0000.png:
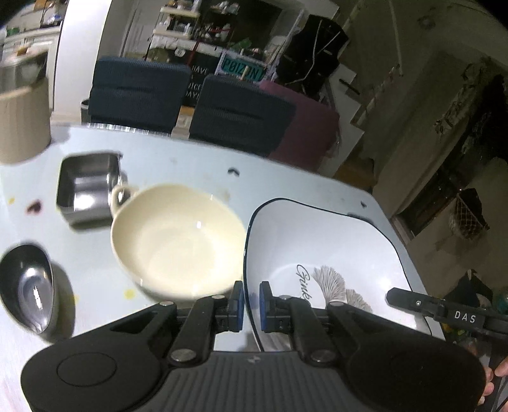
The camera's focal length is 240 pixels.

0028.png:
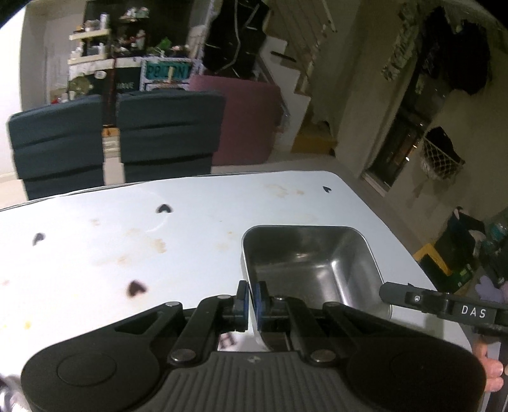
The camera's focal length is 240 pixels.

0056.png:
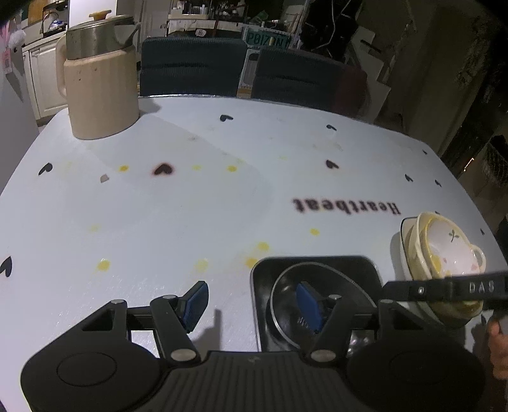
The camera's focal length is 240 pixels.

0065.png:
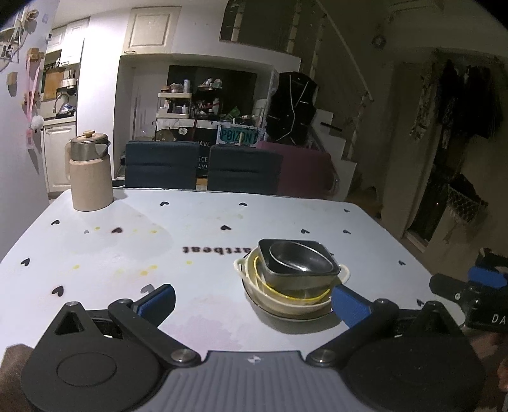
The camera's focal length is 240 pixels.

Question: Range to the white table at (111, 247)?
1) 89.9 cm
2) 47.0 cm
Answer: 2

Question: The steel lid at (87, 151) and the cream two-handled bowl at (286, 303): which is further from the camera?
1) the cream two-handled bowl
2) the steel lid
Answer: 2

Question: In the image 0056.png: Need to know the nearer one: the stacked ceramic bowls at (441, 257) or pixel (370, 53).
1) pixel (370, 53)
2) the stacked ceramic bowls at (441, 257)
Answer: 2

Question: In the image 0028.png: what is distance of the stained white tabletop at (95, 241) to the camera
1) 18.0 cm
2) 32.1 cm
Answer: 2

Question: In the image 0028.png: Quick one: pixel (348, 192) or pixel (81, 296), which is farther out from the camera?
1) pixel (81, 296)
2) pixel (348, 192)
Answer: 2

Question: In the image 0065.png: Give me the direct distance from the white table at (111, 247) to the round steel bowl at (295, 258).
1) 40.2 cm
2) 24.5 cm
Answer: 1

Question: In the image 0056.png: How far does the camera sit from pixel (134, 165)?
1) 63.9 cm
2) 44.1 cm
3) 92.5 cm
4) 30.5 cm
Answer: 4

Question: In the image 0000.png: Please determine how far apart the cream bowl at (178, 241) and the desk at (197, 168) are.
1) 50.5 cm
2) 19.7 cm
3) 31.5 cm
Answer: 2

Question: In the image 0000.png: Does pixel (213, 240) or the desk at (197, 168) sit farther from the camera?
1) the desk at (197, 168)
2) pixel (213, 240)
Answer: 1

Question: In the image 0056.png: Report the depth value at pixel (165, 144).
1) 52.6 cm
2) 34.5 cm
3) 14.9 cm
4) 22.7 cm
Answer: 2

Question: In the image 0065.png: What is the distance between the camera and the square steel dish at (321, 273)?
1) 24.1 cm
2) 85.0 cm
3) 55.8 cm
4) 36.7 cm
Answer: 4

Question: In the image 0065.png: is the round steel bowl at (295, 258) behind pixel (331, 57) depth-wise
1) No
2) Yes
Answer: 1

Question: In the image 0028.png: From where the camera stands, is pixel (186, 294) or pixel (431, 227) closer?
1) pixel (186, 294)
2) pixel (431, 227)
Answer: 1

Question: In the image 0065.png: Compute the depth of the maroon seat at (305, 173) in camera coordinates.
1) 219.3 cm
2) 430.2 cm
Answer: 1

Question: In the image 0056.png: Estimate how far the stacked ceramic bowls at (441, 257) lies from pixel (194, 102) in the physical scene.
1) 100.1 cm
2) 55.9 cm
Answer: 2

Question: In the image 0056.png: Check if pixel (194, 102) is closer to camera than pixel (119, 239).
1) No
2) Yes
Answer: 1

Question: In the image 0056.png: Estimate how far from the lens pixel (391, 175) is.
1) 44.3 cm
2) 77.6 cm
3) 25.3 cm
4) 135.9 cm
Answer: 1

